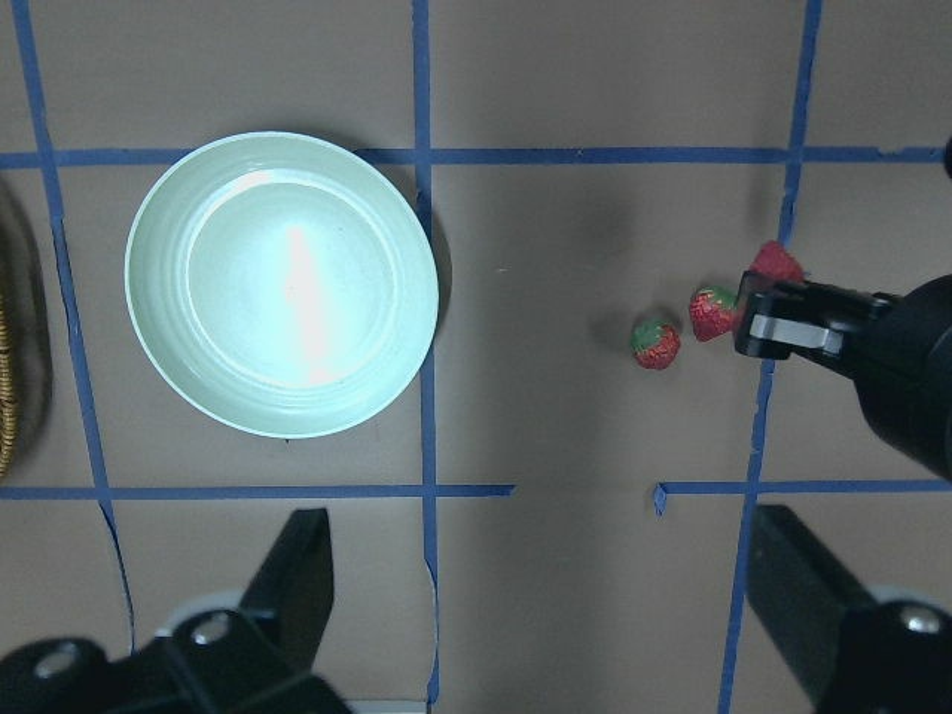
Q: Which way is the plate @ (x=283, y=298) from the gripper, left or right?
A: Left.
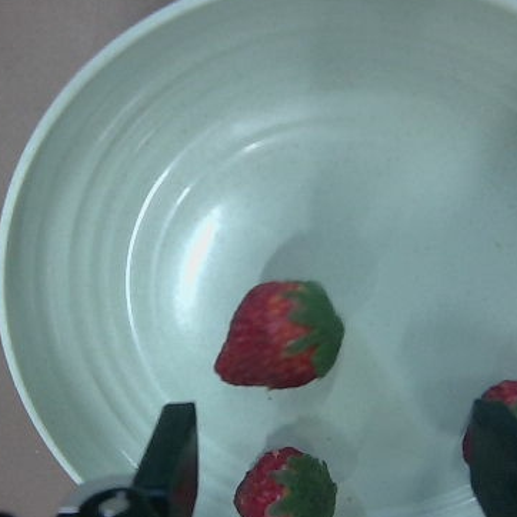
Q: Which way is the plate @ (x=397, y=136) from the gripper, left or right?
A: Right.
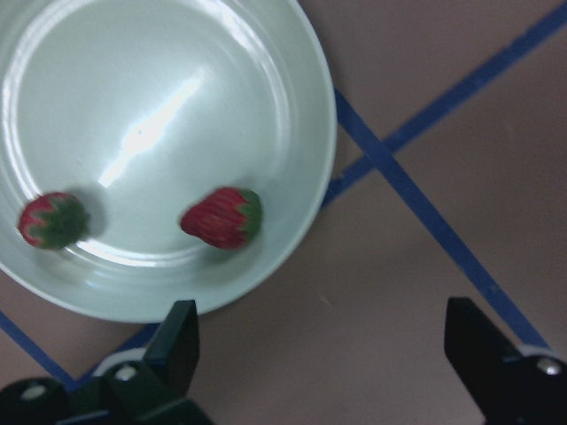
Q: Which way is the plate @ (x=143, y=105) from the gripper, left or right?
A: Left.
